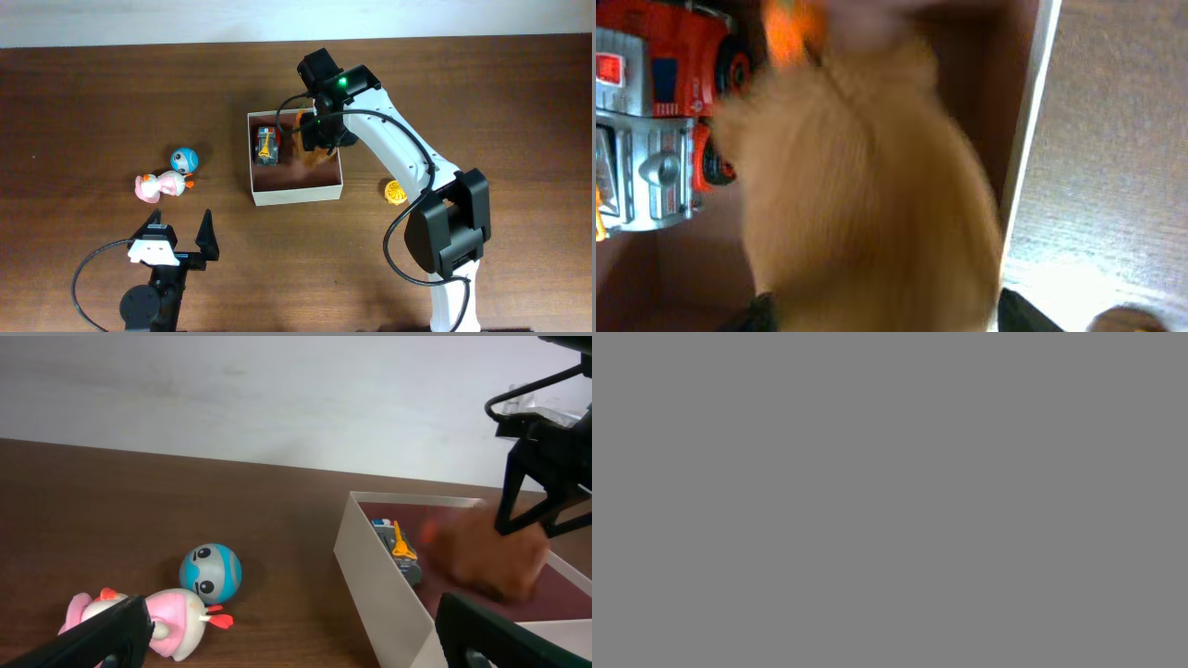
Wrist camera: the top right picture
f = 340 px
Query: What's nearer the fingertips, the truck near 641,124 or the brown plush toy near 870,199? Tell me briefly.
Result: The nearer one: the brown plush toy.
